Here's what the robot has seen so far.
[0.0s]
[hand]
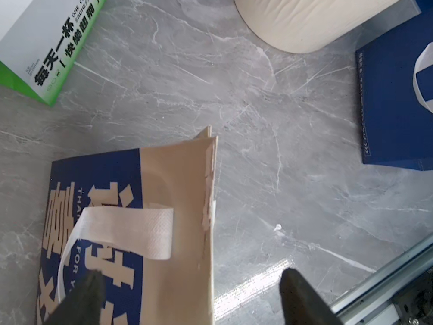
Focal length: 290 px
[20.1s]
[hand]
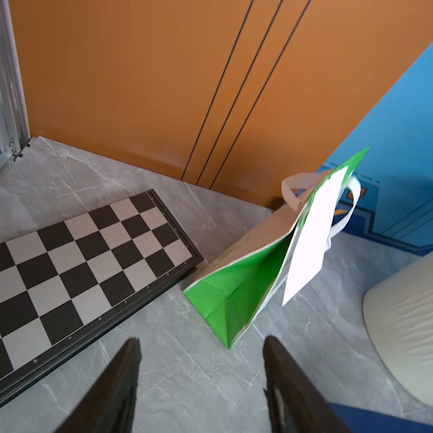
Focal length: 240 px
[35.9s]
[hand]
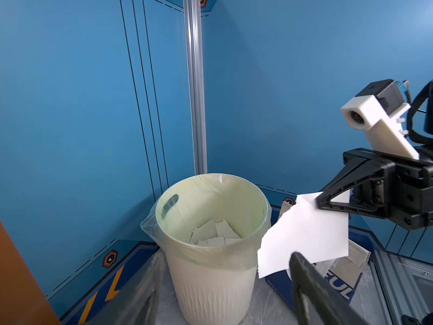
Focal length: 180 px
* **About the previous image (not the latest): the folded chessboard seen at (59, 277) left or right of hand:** Left.
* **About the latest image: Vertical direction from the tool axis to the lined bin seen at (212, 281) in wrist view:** Down.
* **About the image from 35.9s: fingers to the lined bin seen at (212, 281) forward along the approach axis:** 16 cm.
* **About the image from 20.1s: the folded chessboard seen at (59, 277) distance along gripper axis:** 18 cm.
